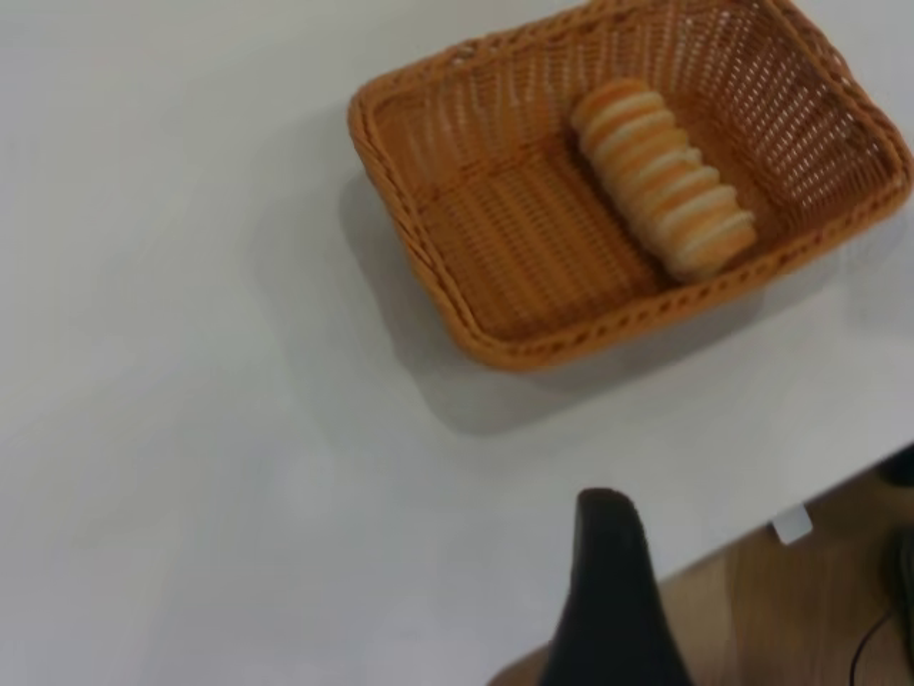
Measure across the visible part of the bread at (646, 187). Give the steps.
Real size ≈ 5.8 cm
Opposite edges: (617, 210), (695, 149)
Size in the image = √((695 − 617)² + (210 − 149)²) = 99 px
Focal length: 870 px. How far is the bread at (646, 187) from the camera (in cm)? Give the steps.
Depth = focal length × real size ÷ size in the image = 870 × 5.8 ÷ 99 = 51.0 cm
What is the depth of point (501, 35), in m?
0.514
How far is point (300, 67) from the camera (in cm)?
61.7
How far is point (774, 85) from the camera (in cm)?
54.9
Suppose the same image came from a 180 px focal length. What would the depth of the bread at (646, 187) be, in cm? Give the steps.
Depth = focal length × real size ÷ size in the image = 180 × 5.8 ÷ 99 = 10.5 cm
